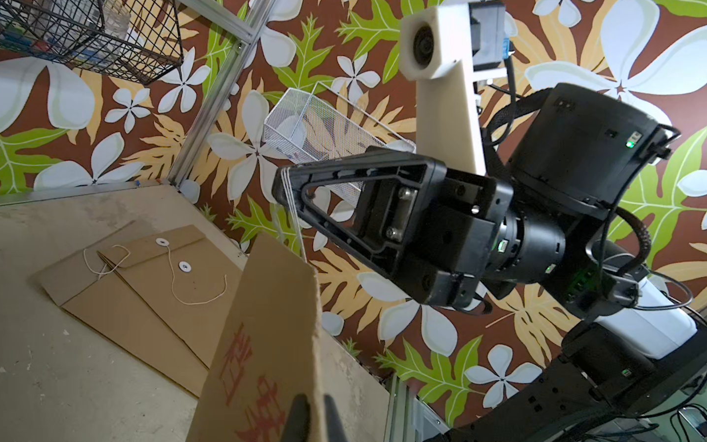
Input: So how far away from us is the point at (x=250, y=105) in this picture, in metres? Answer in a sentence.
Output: Relative to the camera, the point at (x=250, y=105) sits at a depth of 0.791 m.
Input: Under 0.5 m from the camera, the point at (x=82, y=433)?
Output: yes
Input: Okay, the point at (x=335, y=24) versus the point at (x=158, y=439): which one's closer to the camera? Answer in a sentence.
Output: Between the point at (x=335, y=24) and the point at (x=158, y=439), the one closer to the camera is the point at (x=158, y=439).
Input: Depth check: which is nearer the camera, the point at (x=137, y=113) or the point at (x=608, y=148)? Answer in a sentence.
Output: The point at (x=137, y=113) and the point at (x=608, y=148) differ in depth, and the closer of them is the point at (x=608, y=148).
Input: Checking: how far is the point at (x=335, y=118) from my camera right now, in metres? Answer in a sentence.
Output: The photo places the point at (x=335, y=118) at a depth of 0.745 m.
